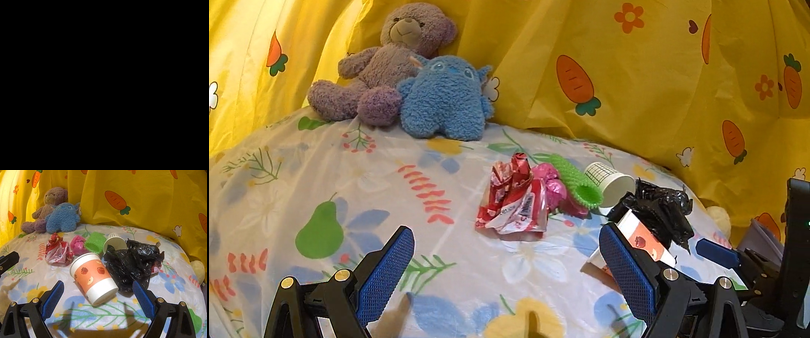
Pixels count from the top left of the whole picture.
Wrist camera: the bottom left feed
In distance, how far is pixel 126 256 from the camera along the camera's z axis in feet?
0.59

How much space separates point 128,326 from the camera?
0.12 m

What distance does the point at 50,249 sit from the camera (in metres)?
0.21

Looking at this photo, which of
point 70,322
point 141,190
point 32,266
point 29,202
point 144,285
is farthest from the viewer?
point 29,202

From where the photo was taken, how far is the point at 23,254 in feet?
0.87

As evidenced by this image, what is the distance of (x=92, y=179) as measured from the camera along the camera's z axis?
30.3 cm

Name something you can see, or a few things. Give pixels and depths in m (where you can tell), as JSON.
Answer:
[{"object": "crumpled black bag", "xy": [132, 262], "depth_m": 0.175}, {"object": "pink wad", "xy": [77, 244], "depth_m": 0.256}, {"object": "cream ball", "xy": [198, 266]}, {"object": "orange paper cup", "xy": [93, 278], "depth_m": 0.138}, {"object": "small white cup", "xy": [113, 243], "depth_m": 0.248}, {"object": "red-white wrapper", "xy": [58, 250], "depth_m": 0.227}]

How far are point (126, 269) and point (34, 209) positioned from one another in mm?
787

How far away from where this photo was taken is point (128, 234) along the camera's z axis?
392 millimetres

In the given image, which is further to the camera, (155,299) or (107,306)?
(107,306)

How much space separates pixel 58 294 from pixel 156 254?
196 mm

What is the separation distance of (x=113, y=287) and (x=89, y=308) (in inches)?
2.50

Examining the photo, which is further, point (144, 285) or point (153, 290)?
point (153, 290)

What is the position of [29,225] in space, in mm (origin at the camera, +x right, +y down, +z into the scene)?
(-451, -183, 408)

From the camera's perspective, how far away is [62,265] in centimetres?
23.8

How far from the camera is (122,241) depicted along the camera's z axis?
0.792 feet

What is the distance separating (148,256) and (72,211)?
43.1cm

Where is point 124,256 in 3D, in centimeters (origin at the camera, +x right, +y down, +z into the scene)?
(4.2, 0.4, 18.0)
